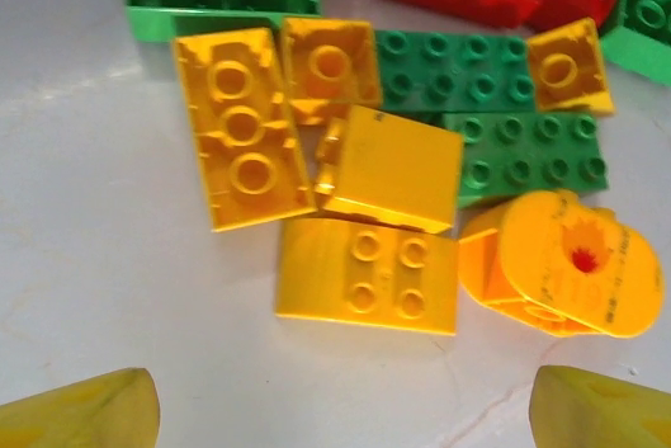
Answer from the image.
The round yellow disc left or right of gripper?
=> right
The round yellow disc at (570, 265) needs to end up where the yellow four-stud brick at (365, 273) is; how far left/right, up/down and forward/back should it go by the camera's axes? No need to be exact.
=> left 3 in, down 0 in and back 0 in
